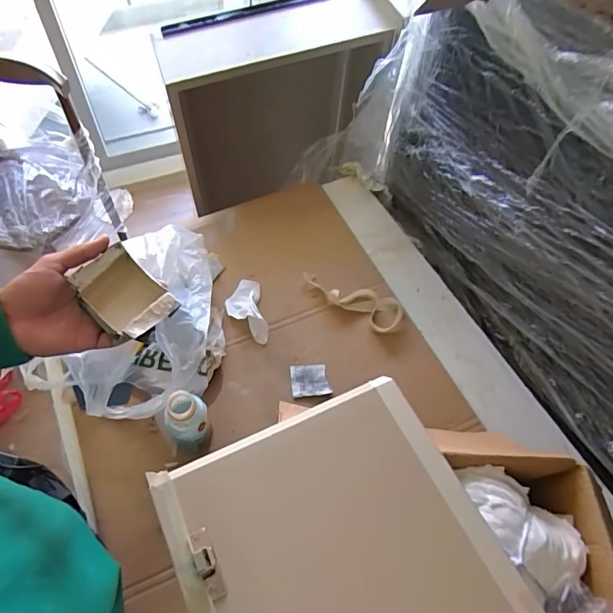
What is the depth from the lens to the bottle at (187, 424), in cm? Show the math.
Edges: (187, 391), (187, 458)
Physical span across the line of sight: about 10.0 cm
Span in pixels = 458 - 391 = 67 px
Focal length: about 450 px
Depth = focal length * physical span / span in pixels = 450 * 10.0 / 67 = 67.2 cm
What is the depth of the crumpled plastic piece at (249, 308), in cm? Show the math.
Edges: (246, 279), (260, 345)
Physical span across the line of sight: about 12.5 cm
Span in pixels = sqrt((260 - 246)^2 + (345 - 279)^2) = 67 px
Depth = focal length * physical span / span in pixels = 450 * 12.5 / 67 = 84.0 cm
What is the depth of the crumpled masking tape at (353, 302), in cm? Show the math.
Edges: (303, 278), (404, 316)
Physical span across the line of sight: about 20.0 cm
Span in pixels = sqrt((404 - 303)^2 + (316 - 278)^2) = 108 px
Depth = focal length * physical span / span in pixels = 450 * 20.0 / 108 = 83.3 cm
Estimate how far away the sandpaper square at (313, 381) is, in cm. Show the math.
Edges: (291, 389), (332, 389)
Physical span across the line of sight: about 7.1 cm
Span in pixels = 332 - 291 = 41 px
Depth = focal length * physical span / span in pixels = 450 * 7.1 / 41 = 77.9 cm
